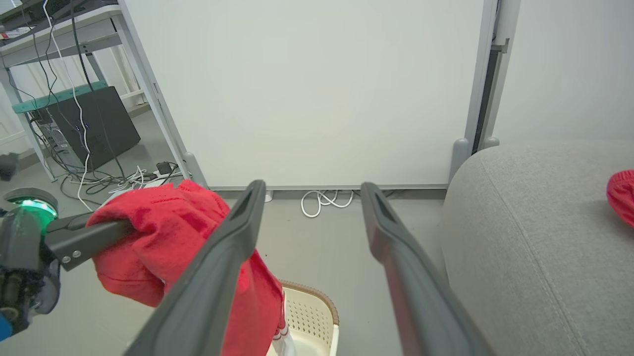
Checking: how far is the point at (279, 208) from my camera right now in cm? Answer in JSON.

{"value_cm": 94.1}

I'd like to know the distance between the point at (311, 167) and the point at (196, 115). Use cm. Answer in JSON.

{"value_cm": 43.8}

Could you estimate how far the point at (509, 218) is from the camera in cm? Answer in JSON.

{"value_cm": 30.4}

